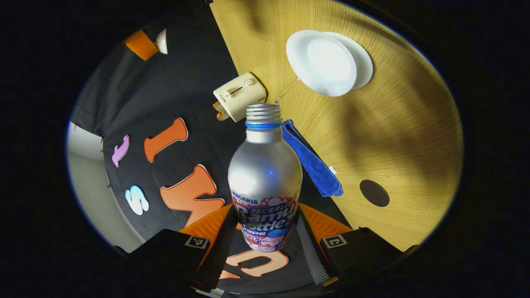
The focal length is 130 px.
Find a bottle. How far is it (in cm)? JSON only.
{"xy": [263, 168], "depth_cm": 8.6}
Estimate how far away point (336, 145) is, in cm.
22.8
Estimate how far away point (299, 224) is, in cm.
11.0
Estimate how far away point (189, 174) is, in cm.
49.7
